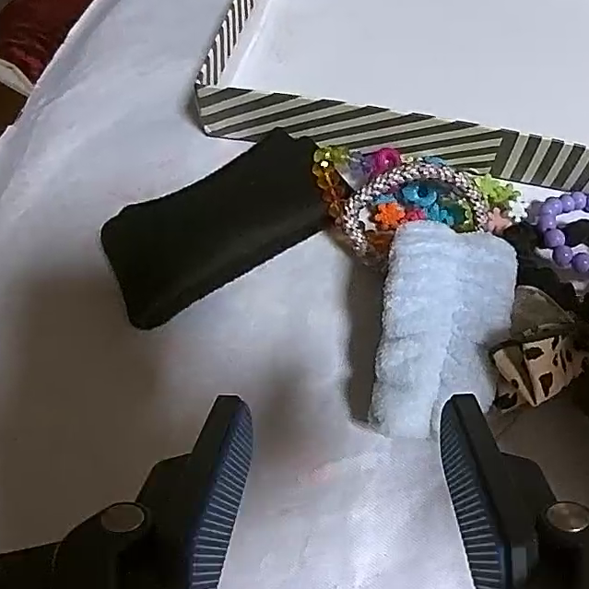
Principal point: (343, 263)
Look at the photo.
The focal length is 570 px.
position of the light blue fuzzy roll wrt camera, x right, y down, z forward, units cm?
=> 3.7, 0.7, 20.4
